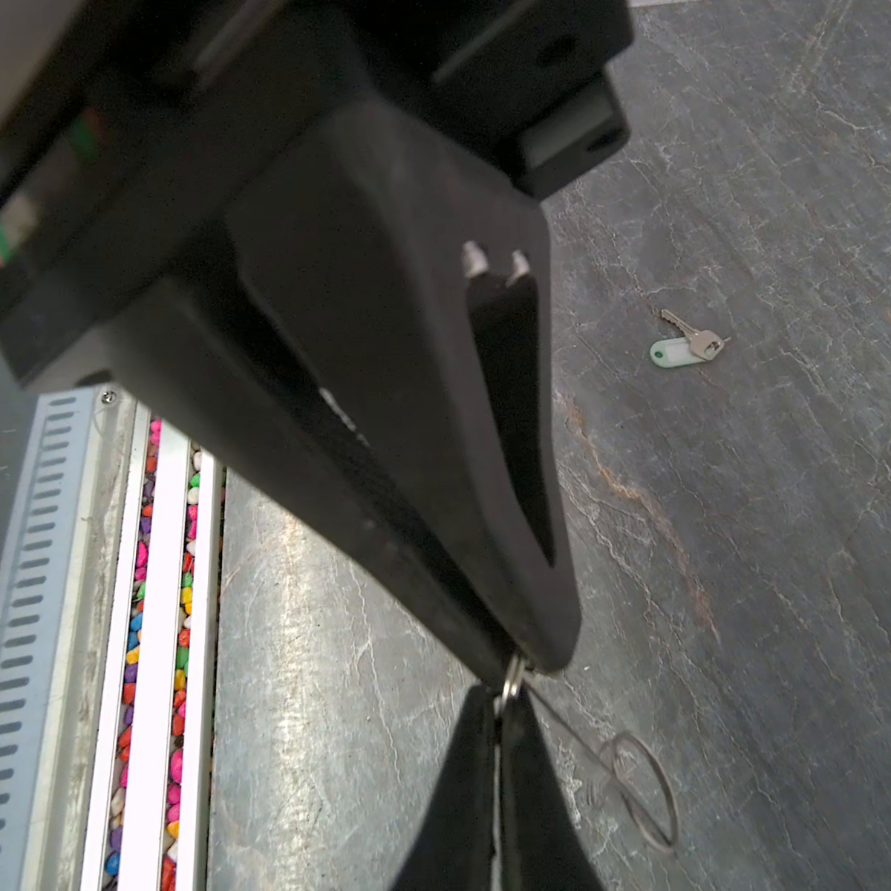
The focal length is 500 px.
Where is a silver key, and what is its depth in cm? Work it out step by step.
Location: (705, 344)
Edge pixels: (660, 314), (718, 353)
Size in the image = √((718 - 660)² + (353 - 314)²) = 70 px
Actual size ≈ 5.1 cm
Distance from the camera = focal length · actual size / size in the image = 500 · 5.1 / 70 = 36.4 cm
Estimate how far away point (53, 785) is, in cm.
27.4
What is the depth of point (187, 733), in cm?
28.5
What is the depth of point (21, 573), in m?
0.317
